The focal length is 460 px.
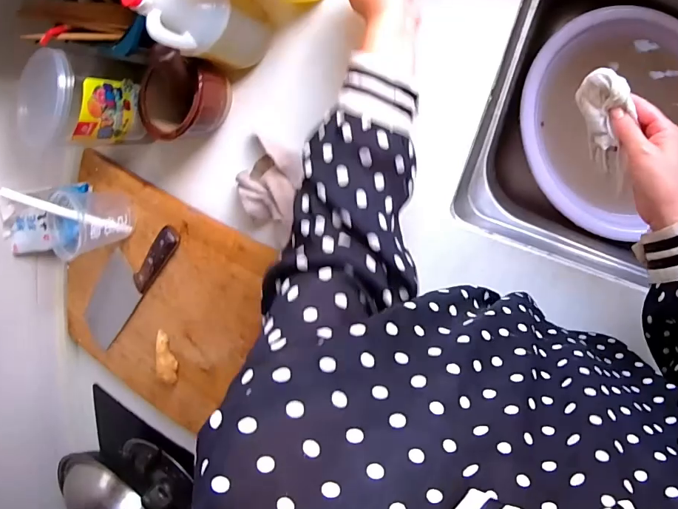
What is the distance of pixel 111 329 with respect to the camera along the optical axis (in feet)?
2.236

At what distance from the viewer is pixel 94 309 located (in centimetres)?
68.9

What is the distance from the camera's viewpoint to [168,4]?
371mm

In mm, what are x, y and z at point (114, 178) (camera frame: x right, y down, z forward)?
(-341, -100, 613)

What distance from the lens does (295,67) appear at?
52.1cm

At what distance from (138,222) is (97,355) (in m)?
0.295

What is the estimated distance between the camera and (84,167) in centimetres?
64.0

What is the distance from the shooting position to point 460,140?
1.543 feet

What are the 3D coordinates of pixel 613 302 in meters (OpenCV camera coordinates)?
(0.311, 0.062, 0.451)

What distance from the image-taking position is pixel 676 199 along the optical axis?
0.934 feet

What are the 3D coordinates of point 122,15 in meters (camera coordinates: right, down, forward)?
(-0.298, -0.286, 0.477)

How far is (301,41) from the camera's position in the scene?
518 millimetres

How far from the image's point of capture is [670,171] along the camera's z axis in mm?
284
